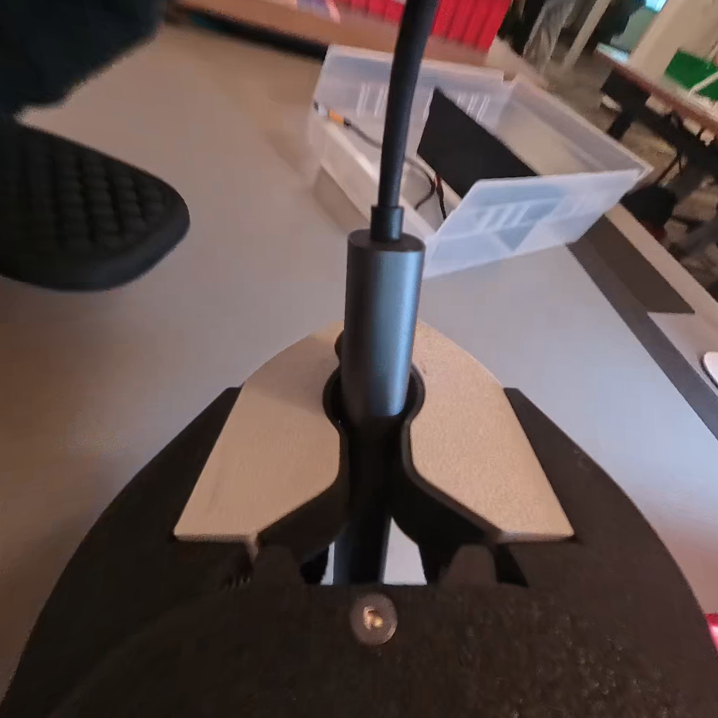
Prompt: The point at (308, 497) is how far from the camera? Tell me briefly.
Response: The depth of the point at (308, 497) is 0.070 metres.

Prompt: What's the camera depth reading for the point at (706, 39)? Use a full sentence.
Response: By my estimate, the point at (706, 39) is 3.651 metres from the camera.

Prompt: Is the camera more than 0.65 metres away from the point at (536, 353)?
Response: no

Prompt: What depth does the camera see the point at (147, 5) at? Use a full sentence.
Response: The distance from the camera to the point at (147, 5) comes out to 0.164 metres.

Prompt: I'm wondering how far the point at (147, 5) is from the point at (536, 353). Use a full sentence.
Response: The point at (536, 353) and the point at (147, 5) are 0.325 metres apart.

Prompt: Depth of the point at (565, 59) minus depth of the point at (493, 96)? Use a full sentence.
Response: The point at (565, 59) is more remote from the camera than the point at (493, 96) by 4.289 metres.

